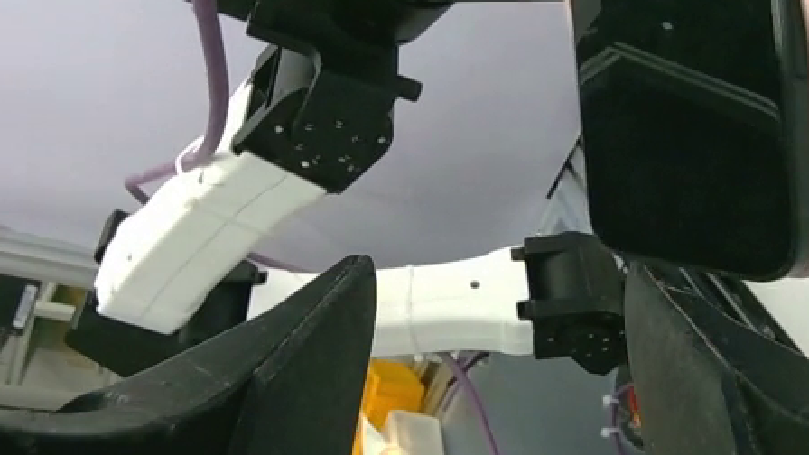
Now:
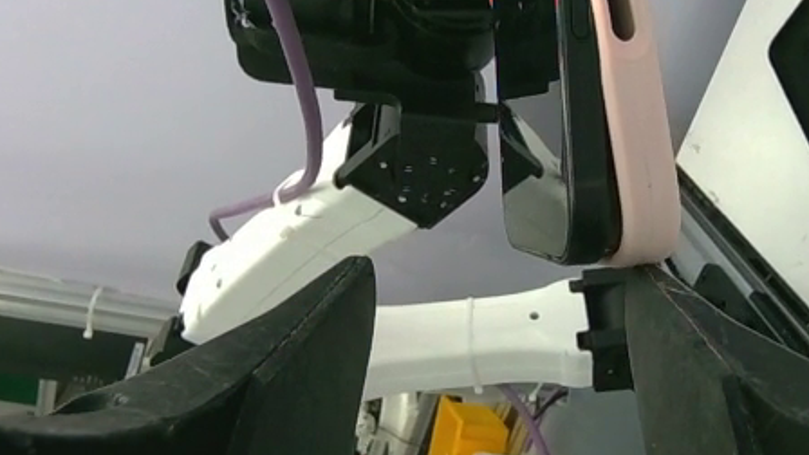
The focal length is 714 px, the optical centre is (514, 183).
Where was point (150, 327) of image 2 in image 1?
[42, 269]
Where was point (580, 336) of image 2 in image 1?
[520, 305]
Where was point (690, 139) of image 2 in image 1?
hidden
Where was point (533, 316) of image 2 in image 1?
[474, 285]
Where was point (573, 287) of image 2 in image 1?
[514, 256]
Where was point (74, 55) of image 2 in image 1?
out of view
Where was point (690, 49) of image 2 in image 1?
hidden
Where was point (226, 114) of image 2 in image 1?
[146, 45]
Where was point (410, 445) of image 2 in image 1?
hidden
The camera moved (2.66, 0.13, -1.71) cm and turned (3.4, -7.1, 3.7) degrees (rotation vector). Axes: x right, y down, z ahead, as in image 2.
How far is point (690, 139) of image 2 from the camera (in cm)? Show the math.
In image 1: hidden, so can't triangulate
Estimated depth ≈ 72.8 cm
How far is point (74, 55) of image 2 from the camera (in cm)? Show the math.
In image 1: out of view, so can't triangulate
Estimated depth ≈ 63.6 cm
